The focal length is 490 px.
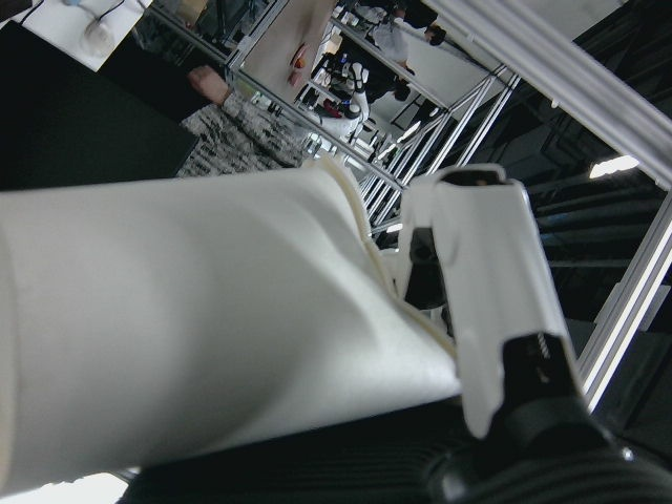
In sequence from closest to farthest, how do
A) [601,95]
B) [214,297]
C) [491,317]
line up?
[491,317]
[214,297]
[601,95]

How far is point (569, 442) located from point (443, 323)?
7.9cm

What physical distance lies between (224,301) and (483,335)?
64 millimetres

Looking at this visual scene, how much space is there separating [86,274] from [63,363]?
0.024 metres

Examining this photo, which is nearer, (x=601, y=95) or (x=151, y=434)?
(x=151, y=434)

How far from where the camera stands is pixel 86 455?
13.1cm

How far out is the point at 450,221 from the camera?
10.9 centimetres

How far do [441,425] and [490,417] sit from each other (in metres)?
0.040

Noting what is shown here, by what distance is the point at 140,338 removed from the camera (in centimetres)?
13.0

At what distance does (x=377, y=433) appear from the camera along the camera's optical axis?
0.421ft

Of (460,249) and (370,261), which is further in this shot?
(370,261)

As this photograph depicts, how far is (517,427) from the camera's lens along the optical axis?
0.293 ft

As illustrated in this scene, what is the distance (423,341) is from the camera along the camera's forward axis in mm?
132

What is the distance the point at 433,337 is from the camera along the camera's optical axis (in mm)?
136

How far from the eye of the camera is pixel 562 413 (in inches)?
3.47

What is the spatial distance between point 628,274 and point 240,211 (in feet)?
2.091

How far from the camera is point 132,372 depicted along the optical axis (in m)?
0.129

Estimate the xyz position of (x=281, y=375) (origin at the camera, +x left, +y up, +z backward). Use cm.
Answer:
(1.7, -3.6, -14.6)

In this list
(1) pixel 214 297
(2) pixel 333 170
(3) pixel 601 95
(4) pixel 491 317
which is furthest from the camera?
(3) pixel 601 95

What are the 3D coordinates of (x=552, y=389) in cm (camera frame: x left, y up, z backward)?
(-4.1, -2.5, -9.2)

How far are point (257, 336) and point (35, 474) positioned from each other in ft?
0.201

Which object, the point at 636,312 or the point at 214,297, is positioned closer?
the point at 214,297

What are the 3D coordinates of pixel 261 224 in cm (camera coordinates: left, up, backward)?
(1.9, 0.8, -12.5)
